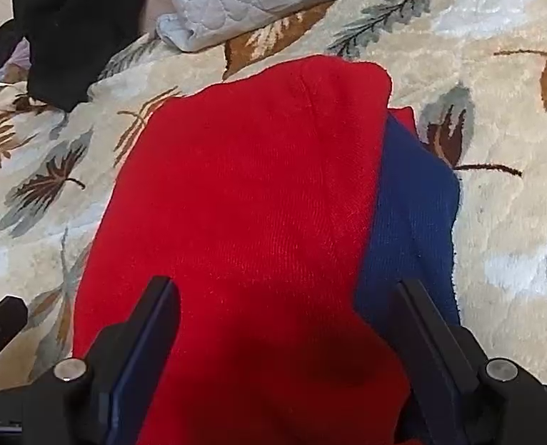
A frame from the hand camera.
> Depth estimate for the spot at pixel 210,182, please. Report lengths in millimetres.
237 mm
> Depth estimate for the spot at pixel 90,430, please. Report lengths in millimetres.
69 mm
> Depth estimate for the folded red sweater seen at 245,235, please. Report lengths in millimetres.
209 mm
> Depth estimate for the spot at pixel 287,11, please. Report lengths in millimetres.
395 mm
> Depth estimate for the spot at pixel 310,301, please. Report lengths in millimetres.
183 mm
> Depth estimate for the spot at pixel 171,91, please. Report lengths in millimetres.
437 mm
